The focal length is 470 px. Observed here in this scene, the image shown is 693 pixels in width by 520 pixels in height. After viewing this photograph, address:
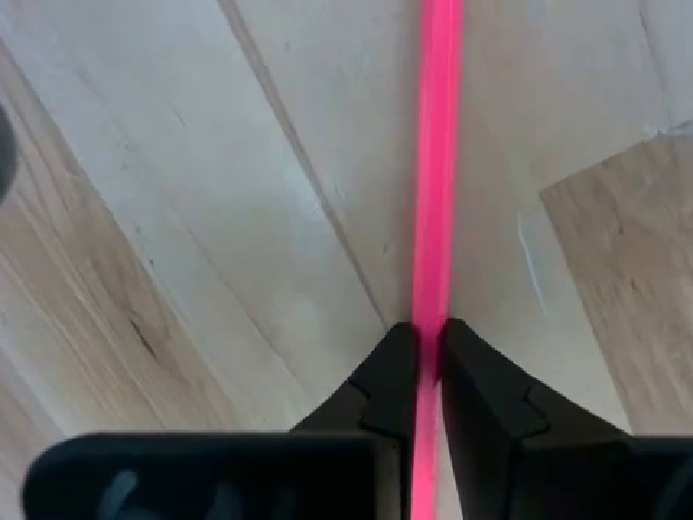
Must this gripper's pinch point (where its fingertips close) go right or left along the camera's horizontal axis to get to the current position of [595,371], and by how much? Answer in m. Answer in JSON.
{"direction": "right", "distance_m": 0.029}

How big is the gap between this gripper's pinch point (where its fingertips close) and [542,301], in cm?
3.1

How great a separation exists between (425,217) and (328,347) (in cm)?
3.2

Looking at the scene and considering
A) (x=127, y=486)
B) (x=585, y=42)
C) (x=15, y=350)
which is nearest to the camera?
(x=127, y=486)

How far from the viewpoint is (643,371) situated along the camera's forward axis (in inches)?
3.38

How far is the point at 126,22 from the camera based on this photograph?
0.080 meters

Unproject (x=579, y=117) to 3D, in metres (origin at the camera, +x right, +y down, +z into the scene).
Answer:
(0.039, -0.024, 0.075)

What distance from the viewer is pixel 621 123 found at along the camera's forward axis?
2.92 inches

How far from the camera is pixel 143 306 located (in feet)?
0.311

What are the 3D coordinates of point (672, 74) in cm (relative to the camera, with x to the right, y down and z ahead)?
(5.3, -3.0, 7.1)

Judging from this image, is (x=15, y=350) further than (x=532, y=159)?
Yes

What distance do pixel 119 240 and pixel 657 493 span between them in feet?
0.298

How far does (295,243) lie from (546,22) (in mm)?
56

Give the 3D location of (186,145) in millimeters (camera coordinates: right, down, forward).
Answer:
(-28, -20, 85)

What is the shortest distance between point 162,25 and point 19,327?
6.6 centimetres

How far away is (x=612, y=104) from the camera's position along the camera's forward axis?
74 mm

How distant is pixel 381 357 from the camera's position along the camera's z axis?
8.4 cm

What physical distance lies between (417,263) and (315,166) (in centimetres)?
2.5

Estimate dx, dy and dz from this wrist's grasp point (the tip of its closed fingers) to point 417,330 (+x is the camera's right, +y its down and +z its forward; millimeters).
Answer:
(-6, -6, -17)

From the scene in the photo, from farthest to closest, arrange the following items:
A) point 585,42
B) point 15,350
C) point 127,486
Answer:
point 15,350, point 585,42, point 127,486

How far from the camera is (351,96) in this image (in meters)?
0.079

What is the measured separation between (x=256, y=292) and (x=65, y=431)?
0.055 meters

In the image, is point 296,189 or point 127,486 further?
point 296,189

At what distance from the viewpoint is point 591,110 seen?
74 millimetres

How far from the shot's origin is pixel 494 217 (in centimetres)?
8.1
